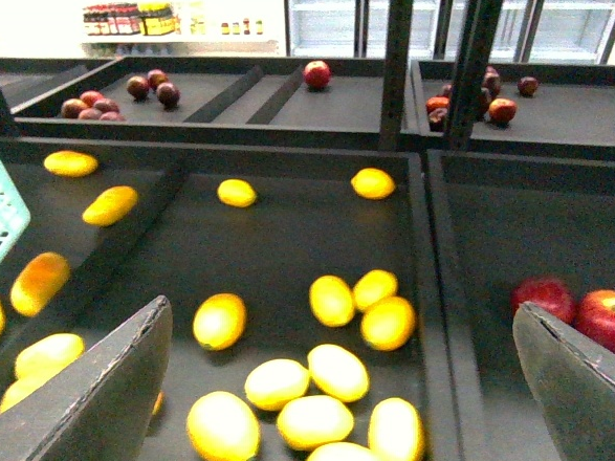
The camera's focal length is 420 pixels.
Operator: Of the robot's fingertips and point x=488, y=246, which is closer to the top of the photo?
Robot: point x=488, y=246
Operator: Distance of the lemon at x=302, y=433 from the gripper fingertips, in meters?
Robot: 0.391 m
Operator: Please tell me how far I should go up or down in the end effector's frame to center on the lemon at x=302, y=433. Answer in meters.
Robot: down 0.341 m
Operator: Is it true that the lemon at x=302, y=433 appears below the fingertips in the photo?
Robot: yes
